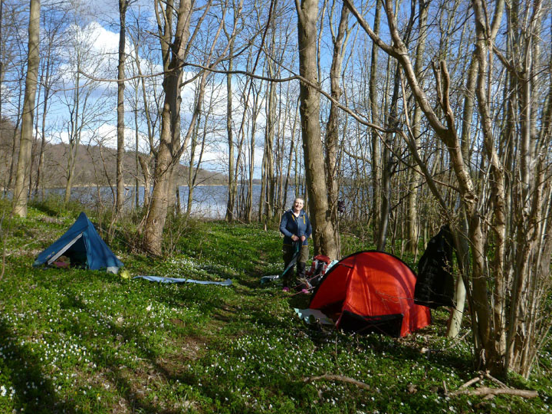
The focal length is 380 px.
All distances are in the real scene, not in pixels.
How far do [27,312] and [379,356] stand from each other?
17.3 ft

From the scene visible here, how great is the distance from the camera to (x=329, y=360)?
17.9 ft

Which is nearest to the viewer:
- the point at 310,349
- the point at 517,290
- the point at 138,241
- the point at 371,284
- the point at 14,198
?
the point at 517,290

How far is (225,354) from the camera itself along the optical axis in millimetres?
5521

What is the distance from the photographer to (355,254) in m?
7.44

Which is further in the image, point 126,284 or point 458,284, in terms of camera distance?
point 126,284

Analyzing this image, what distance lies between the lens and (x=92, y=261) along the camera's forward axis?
28.6 feet

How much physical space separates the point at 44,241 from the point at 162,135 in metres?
4.40

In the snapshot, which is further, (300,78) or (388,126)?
(388,126)

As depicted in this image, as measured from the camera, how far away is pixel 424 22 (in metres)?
10.9

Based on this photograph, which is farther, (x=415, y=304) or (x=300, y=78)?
(x=415, y=304)

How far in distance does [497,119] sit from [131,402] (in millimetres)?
5642

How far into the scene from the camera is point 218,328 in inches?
264

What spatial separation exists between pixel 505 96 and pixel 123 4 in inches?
754

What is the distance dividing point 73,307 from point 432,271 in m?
5.83

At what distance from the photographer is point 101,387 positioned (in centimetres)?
431

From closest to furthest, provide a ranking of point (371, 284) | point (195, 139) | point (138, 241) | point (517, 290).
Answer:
point (517, 290) < point (371, 284) < point (138, 241) < point (195, 139)

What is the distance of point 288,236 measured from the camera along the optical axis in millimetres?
9222

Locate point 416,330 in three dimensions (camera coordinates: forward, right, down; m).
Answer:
(6.97, 2.57, 2.25)

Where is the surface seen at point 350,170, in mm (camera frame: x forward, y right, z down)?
(14463, 2849, -1389)

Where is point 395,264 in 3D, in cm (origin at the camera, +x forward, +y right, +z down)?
(731, 229, 111)

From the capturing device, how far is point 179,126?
39.4ft

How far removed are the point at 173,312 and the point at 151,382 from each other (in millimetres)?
2235
